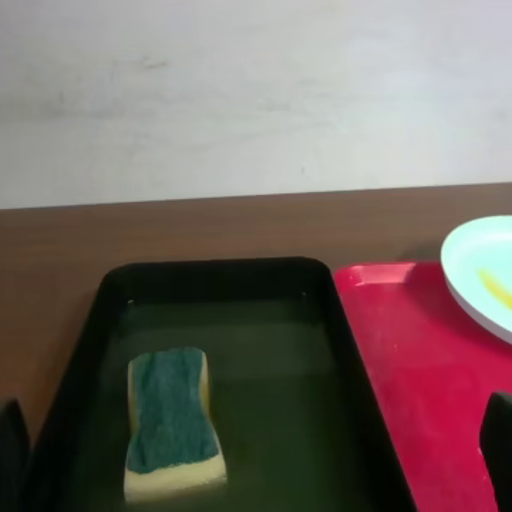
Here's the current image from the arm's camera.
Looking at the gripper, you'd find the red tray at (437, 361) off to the right in this shot.
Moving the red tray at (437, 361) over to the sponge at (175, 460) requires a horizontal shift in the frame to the left.
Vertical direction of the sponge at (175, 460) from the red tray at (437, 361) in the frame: down
